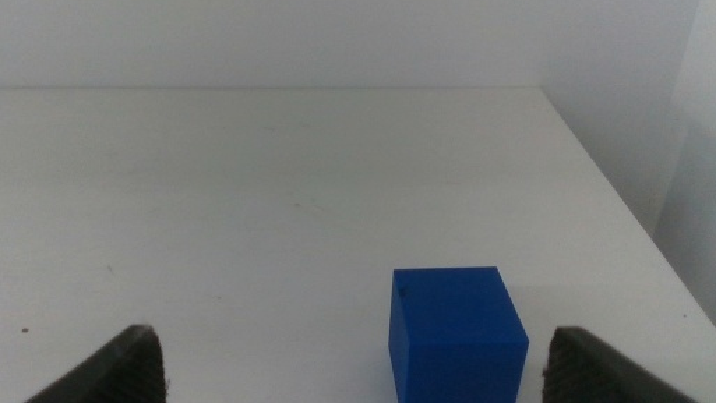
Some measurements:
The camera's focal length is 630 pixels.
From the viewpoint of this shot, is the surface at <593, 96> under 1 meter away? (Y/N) Y
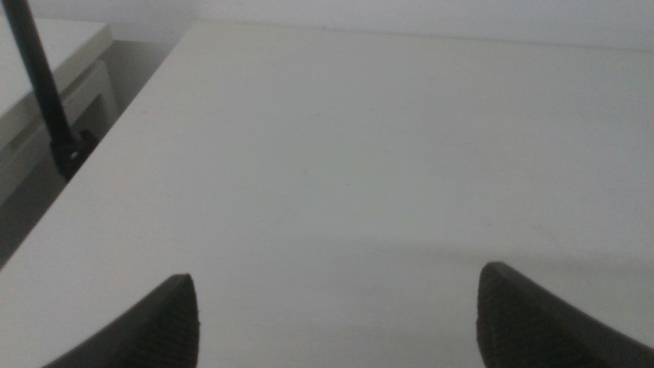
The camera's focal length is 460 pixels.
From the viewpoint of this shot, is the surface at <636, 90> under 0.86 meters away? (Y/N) Y
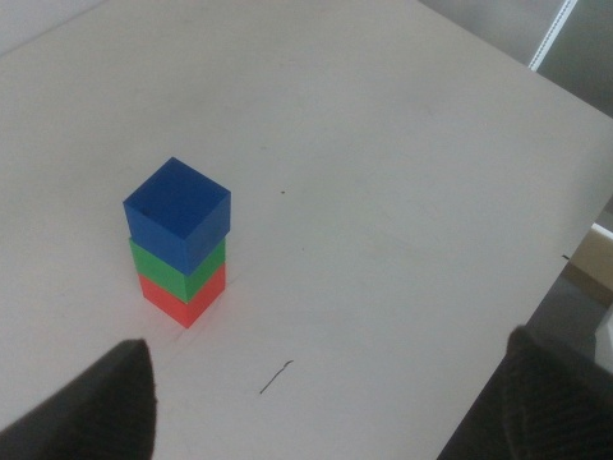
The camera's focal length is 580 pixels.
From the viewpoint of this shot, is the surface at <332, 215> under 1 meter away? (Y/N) Y
